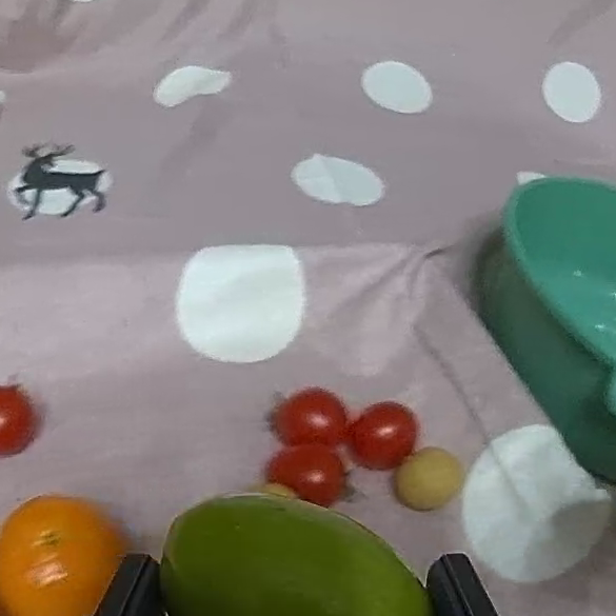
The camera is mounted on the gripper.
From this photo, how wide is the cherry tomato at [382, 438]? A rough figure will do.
About 3 cm.
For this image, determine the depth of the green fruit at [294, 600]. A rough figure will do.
About 10 cm.
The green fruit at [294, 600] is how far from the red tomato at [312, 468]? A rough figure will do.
About 15 cm.
